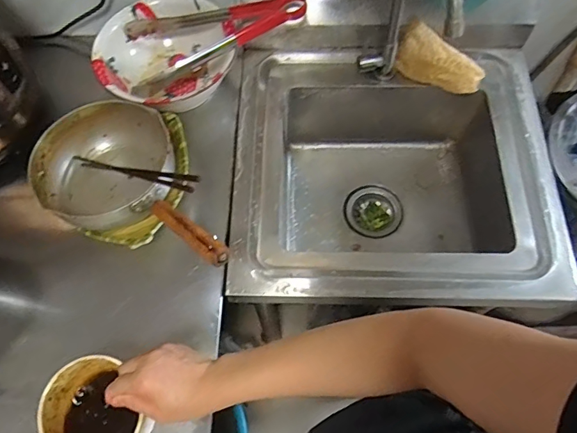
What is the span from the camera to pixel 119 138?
72.6 centimetres

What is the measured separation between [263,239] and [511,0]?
1.834 ft

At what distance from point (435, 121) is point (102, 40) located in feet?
2.081

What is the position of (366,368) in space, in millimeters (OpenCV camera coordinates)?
(67, 131, 388)

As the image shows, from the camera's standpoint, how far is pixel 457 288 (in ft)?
2.083

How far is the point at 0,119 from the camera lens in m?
0.660

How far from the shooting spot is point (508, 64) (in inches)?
31.42

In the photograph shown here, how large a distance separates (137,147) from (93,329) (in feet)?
0.980

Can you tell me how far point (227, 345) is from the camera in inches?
43.43

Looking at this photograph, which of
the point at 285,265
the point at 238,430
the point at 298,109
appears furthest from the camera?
the point at 238,430

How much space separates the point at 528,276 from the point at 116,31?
2.399 feet

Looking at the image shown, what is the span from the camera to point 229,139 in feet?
2.543

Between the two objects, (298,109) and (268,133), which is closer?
(268,133)

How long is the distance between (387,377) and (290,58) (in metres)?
0.634

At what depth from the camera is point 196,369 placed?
1.465 feet

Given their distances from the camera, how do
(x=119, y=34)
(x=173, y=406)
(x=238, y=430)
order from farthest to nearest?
(x=238, y=430)
(x=119, y=34)
(x=173, y=406)

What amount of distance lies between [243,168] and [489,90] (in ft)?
1.416

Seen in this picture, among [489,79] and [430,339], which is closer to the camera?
[430,339]

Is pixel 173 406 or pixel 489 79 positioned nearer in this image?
pixel 173 406

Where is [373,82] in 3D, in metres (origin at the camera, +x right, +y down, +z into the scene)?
(0.146, -0.231, 0.793)

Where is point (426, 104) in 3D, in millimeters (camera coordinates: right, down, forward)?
(279, -225, 928)

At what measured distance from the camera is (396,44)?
0.740 metres

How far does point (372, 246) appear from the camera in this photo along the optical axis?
32.78 inches
